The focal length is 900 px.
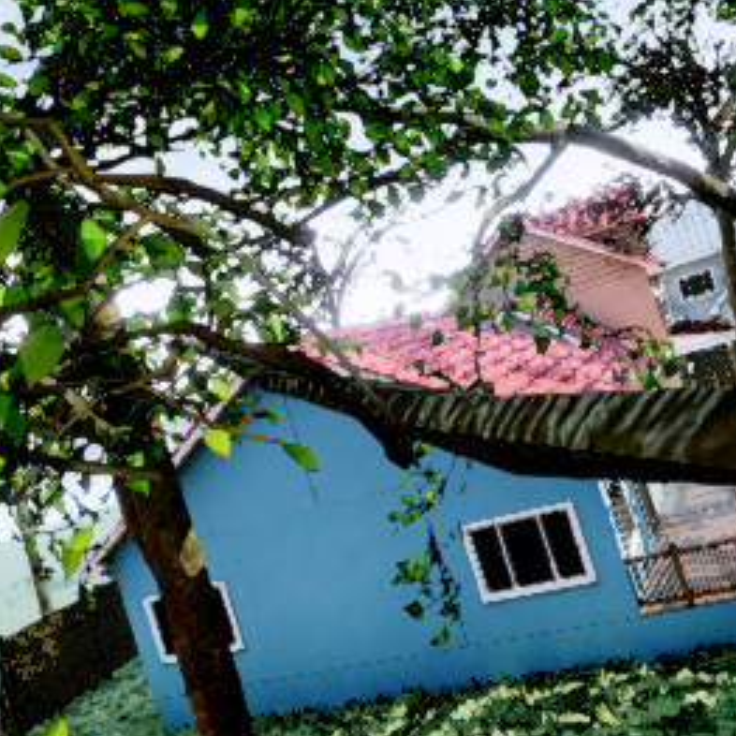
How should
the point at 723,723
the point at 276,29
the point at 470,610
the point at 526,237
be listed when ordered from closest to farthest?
the point at 276,29
the point at 723,723
the point at 470,610
the point at 526,237

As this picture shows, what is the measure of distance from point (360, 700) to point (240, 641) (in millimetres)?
2636

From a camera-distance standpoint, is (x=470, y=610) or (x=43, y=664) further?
(x=43, y=664)

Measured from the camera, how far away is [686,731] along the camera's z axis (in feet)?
41.3

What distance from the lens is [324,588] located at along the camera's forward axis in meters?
16.9

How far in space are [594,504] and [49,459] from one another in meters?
13.8

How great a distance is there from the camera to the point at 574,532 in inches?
599

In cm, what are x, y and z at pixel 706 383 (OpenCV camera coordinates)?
(1423, 67, 3861)

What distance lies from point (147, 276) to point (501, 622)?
14100 millimetres

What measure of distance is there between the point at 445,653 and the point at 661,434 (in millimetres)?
15959

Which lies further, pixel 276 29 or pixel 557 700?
pixel 557 700

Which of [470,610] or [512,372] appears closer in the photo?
[470,610]

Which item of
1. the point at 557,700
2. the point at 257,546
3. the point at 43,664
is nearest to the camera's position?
the point at 557,700

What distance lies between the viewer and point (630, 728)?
41.8 ft

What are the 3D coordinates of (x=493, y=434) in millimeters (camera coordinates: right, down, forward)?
(186, 100, 1363)

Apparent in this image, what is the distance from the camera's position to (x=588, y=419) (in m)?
1.22

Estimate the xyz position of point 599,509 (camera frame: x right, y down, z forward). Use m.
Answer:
(3.80, 2.35, 15.01)

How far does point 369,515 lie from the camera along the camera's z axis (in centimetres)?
1644

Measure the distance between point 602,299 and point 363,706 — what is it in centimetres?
1941

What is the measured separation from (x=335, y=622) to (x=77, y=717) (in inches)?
336

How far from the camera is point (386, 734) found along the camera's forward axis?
15.1m

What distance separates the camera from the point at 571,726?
45.7 ft

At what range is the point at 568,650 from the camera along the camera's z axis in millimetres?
15448
